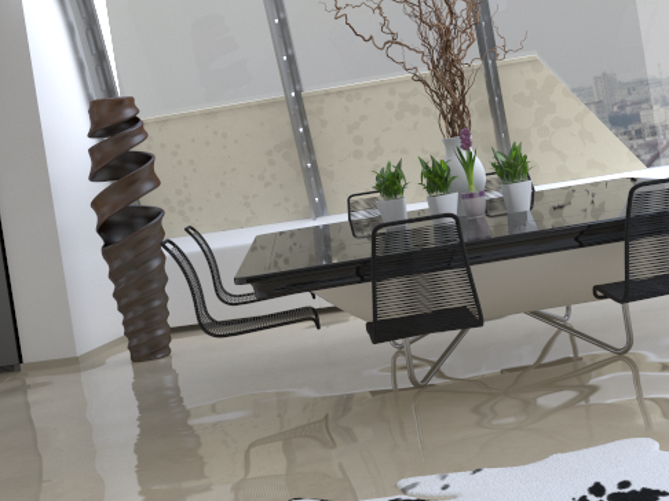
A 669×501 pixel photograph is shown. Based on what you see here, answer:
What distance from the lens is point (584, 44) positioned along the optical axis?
29.8 ft

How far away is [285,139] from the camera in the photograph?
31.8ft

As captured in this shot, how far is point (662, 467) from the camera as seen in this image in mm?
4075

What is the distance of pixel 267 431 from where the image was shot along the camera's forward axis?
564 centimetres

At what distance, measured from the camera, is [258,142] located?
9.72m

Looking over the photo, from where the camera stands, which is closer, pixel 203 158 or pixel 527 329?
pixel 527 329

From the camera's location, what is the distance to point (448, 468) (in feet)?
14.8

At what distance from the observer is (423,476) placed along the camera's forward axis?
443 centimetres

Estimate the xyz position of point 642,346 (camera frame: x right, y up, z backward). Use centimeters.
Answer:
(156, -48, -622)

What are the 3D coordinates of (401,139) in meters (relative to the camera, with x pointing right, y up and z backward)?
(0.52, 0.87, -9.53)

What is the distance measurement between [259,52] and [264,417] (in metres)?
4.28

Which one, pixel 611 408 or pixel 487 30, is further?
pixel 487 30

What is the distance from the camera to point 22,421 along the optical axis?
6897 mm

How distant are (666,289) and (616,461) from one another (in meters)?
0.88

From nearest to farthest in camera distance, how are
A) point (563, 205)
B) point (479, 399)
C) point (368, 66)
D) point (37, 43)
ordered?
point (479, 399)
point (563, 205)
point (37, 43)
point (368, 66)

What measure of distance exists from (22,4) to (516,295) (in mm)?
4728

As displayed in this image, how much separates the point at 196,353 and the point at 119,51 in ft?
8.86

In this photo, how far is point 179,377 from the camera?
7.55 m

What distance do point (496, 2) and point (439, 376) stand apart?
3.82 m

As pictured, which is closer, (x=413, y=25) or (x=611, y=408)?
(x=611, y=408)

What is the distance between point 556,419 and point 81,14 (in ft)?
19.7

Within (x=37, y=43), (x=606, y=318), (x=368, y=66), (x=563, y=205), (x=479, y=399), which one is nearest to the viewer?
(x=479, y=399)

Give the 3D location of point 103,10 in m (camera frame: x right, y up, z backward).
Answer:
(-1.83, 1.90, -9.58)
